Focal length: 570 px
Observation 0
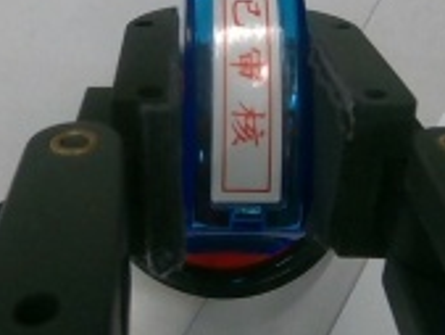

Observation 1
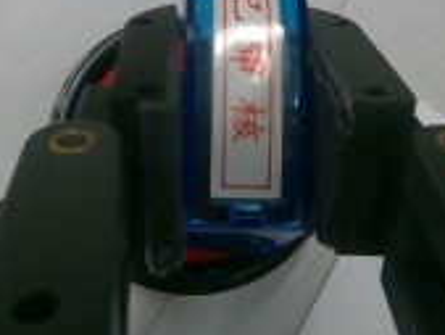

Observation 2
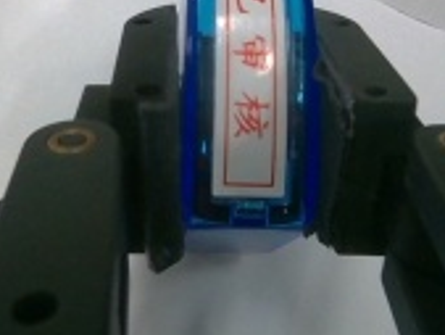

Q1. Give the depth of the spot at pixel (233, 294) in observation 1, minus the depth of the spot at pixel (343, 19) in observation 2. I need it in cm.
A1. 3.5 cm

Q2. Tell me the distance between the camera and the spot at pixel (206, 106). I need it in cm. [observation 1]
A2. around 9.9 cm

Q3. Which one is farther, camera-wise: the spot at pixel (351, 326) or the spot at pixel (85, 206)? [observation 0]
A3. the spot at pixel (351, 326)

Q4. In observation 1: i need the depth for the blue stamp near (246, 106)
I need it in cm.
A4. around 9.9 cm

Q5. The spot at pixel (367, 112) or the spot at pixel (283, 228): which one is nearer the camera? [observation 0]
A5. the spot at pixel (367, 112)

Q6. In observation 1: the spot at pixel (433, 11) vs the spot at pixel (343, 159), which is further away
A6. the spot at pixel (433, 11)

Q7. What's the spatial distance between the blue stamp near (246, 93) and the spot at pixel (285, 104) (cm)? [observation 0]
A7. around 0.7 cm

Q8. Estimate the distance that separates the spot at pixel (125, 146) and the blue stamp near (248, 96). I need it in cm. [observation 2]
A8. around 2.3 cm

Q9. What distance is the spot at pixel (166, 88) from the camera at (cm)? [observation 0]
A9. around 8.9 cm

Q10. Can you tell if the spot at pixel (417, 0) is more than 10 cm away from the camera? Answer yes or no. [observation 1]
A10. yes

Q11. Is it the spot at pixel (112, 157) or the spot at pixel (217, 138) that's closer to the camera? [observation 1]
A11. the spot at pixel (112, 157)

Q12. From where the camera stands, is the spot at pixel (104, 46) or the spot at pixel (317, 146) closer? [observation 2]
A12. the spot at pixel (317, 146)

